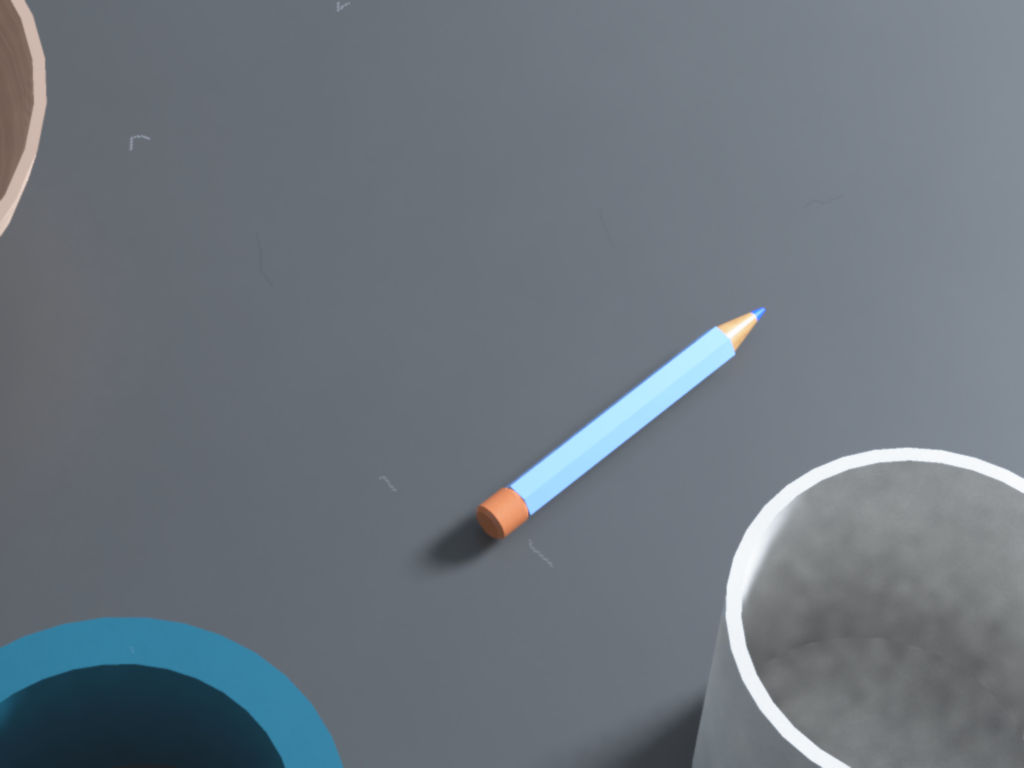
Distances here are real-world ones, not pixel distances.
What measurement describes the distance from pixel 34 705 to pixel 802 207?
250 mm

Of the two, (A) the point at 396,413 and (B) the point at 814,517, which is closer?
(B) the point at 814,517

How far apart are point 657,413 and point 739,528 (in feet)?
0.12

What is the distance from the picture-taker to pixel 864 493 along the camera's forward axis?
0.51 metres

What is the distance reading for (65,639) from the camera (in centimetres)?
51.0

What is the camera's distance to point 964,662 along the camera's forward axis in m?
0.56

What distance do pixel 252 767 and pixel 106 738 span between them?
35 millimetres

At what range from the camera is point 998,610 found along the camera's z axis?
1.751 ft

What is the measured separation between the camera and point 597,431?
0.59 m

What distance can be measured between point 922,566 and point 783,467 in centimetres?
6.8

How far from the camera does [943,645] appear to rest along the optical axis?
0.56 meters

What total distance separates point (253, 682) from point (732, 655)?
102 mm

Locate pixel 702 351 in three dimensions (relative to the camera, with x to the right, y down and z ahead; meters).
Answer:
(0.048, -0.008, 0.604)

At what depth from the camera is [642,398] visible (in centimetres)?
59.5

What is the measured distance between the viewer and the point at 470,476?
592 mm

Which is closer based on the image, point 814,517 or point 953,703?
point 814,517

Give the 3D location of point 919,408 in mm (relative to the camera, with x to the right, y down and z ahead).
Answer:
(103, 6, 607)

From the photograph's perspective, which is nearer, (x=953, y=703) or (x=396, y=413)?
(x=953, y=703)

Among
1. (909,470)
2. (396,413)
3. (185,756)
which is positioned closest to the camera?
(909,470)

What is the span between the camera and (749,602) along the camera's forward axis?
1.694 ft

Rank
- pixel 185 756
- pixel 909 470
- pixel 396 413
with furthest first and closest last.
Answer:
pixel 396 413, pixel 185 756, pixel 909 470

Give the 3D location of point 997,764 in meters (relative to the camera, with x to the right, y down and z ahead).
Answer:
(0.110, 0.086, 0.547)

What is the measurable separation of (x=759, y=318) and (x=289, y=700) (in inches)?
7.17
